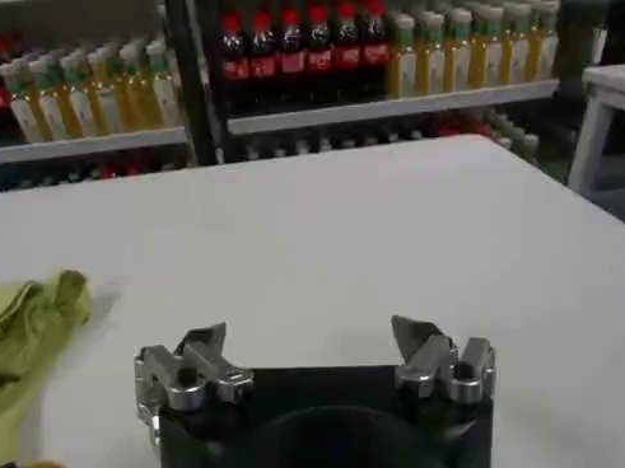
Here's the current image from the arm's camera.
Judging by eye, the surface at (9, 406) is eleven inches from the camera.
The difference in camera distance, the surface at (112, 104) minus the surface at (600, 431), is thirty-three inches.
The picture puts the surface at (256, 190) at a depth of twenty-two inches.
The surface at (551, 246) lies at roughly sixteen inches from the camera.
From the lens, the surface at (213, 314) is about fourteen inches away.
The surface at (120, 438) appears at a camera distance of ten inches.
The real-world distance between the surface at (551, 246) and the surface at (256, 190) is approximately fourteen inches.
